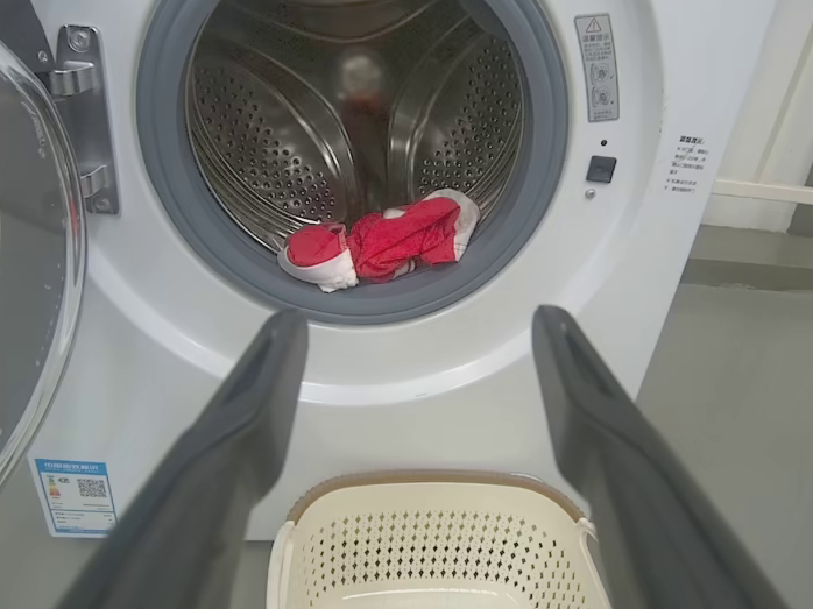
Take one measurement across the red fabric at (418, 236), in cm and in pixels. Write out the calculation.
Physical span ≈ 10.1 cm
Opposite edges: (352, 254), (454, 227)
Span in the image = √((454 − 352)² + (254 − 227)²) = 106 px
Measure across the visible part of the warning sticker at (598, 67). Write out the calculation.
Physical span ≈ 8.0 cm
Opposite edges: (591, 14), (606, 120)
Span in the image = √((606 − 591)² + (120 − 14)²) = 107 px
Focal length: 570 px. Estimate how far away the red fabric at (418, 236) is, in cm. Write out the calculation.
Depth = focal length × physical span / span in the image = 570 × 10.1 / 106 = 54.3 cm
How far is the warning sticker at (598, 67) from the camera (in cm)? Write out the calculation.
Depth = focal length × physical span / span in the image = 570 × 8.0 / 107 = 42.6 cm
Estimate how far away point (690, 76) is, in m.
0.42
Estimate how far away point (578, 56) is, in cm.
42.7
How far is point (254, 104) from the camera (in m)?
0.77
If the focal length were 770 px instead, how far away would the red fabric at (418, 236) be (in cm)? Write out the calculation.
Depth = focal length × physical span / span in the image = 770 × 10.1 / 106 = 73.4 cm
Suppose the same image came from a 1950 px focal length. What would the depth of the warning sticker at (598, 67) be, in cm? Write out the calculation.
Depth = focal length × physical span / span in the image = 1950 × 8.0 / 107 = 145.8 cm
